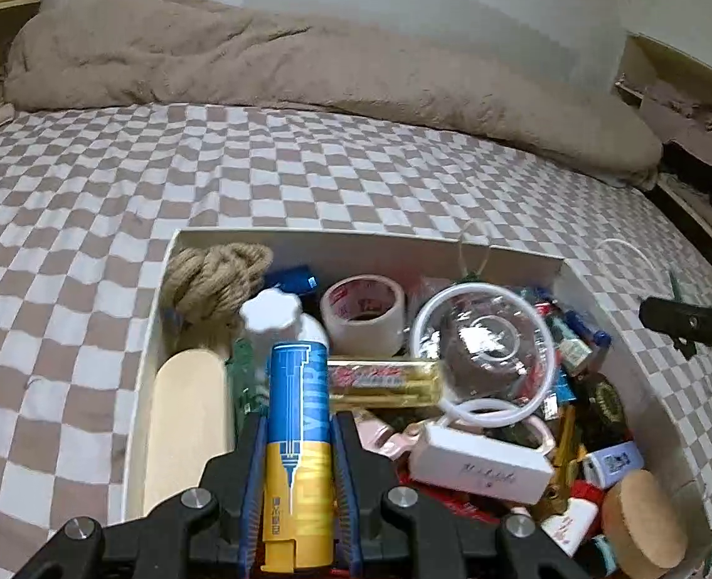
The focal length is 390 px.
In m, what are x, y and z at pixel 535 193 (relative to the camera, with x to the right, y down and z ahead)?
(0.378, -0.204, 0.726)

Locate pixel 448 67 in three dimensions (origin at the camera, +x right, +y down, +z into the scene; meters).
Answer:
(0.244, -0.540, 0.813)

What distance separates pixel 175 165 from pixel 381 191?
0.945ft

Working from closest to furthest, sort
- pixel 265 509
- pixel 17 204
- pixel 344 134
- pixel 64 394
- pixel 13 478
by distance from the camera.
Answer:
pixel 265 509, pixel 13 478, pixel 64 394, pixel 17 204, pixel 344 134

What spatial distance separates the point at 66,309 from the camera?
262mm

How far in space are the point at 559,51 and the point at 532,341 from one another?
1.412 meters

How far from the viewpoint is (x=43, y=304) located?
256mm

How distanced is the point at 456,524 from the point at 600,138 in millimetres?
1229

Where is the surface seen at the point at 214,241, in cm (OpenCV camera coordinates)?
(-8.2, -2.9, 21.3)

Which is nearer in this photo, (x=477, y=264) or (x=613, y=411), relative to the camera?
(x=613, y=411)

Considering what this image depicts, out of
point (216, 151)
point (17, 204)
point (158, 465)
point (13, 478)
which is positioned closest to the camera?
point (158, 465)

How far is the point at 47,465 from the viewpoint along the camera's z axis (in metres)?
0.166

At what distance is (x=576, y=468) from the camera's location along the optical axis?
16.1cm

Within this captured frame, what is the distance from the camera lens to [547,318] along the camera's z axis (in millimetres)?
265

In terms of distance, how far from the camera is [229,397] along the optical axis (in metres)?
0.152

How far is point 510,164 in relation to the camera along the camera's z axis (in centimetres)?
81.9

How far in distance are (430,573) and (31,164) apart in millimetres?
643

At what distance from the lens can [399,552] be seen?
6.1 centimetres

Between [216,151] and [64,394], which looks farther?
[216,151]

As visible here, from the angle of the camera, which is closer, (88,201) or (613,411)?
(613,411)

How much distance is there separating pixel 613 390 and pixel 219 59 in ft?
2.813

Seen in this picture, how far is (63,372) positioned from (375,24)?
1138mm

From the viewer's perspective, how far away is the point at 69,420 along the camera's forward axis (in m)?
0.197
